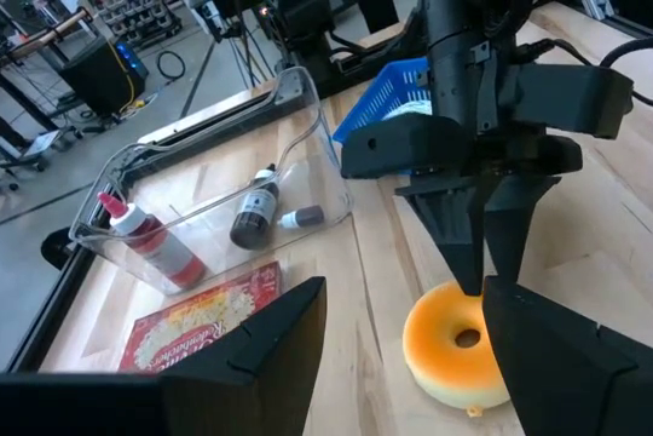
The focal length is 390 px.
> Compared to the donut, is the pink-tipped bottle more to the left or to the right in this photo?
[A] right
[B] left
[B]
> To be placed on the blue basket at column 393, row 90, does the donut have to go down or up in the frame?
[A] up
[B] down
[A]
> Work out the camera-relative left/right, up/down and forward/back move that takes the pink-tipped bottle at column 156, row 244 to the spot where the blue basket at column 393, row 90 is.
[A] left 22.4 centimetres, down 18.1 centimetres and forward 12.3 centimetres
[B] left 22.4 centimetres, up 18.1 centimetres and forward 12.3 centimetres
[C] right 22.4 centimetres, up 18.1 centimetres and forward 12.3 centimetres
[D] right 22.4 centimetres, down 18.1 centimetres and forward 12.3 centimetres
[C]
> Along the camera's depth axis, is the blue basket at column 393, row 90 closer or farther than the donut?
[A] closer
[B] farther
[B]
